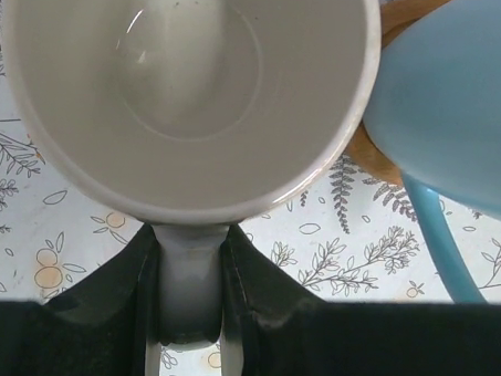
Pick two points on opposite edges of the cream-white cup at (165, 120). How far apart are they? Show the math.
Actual size ≈ 7.2 cm
Opposite edges: (24, 120), (358, 120)
Size in the image = 358 - 24 = 334 px
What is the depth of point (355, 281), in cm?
21.9
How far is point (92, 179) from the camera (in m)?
0.092
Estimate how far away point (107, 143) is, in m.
0.114
